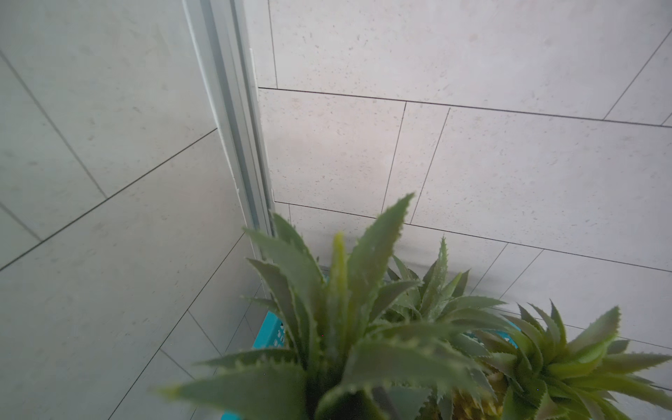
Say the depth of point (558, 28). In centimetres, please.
16.8 cm
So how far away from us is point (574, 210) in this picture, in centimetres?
24.1 cm
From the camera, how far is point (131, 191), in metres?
0.160 m
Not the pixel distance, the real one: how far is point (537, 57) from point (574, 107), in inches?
2.1 in
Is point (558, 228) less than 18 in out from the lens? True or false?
True
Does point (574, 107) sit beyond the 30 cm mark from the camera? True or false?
False
